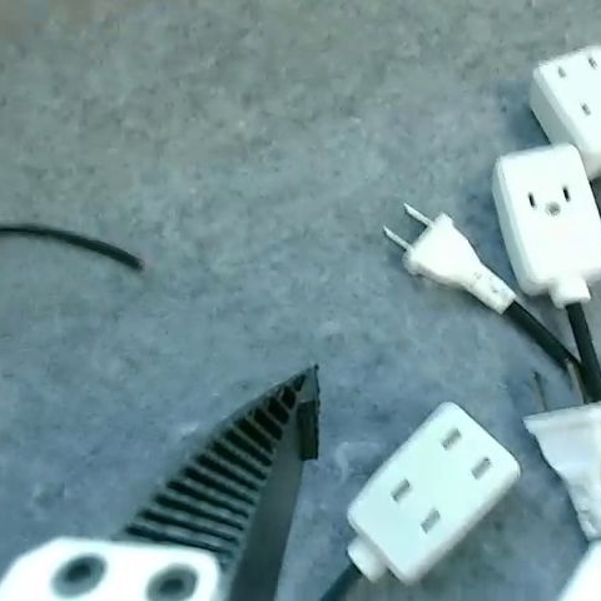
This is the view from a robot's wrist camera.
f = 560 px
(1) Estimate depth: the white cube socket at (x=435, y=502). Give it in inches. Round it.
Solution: 6 in or so.
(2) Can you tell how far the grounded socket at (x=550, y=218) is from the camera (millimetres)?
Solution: About 194 mm.
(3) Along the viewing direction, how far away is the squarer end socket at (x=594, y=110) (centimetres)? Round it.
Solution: That's 20 cm.
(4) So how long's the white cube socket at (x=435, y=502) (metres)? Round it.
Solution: Approximately 0.05 m.
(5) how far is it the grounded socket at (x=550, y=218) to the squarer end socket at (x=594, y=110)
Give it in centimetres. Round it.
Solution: About 5 cm apart.
